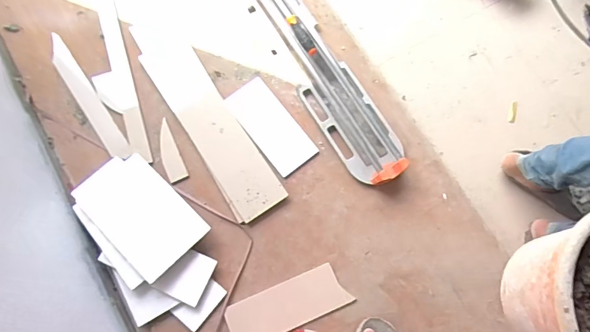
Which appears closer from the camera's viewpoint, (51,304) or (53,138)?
(51,304)

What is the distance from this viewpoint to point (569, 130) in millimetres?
1043

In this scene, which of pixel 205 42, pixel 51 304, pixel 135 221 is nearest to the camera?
pixel 51 304

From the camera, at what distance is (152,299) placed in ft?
2.94

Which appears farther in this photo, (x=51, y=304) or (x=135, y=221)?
(x=135, y=221)

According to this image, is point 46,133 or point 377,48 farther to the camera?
point 377,48

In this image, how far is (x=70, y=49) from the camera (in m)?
1.00

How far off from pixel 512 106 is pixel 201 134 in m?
0.81

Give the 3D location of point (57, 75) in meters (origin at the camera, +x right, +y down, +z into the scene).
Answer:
(-0.580, -0.221, 0.990)

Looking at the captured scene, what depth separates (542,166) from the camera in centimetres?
87.3

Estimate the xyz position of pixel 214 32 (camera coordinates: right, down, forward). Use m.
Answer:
(-0.206, -0.343, 1.039)

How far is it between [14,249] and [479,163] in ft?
3.35

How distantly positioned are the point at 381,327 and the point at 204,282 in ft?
1.34

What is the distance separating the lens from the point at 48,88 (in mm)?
983

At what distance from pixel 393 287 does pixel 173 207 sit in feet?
1.79

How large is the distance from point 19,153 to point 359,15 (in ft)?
2.89

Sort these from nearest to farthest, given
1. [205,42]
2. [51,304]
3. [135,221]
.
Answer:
1. [51,304]
2. [135,221]
3. [205,42]

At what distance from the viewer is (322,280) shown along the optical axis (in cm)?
91.4

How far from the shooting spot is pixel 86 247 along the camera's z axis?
2.928 feet

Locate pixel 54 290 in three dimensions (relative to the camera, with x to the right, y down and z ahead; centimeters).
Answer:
(-44.6, 23.1, 75.4)

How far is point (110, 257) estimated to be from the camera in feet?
2.88

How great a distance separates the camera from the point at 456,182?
39.54 inches

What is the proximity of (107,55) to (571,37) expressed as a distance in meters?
1.22
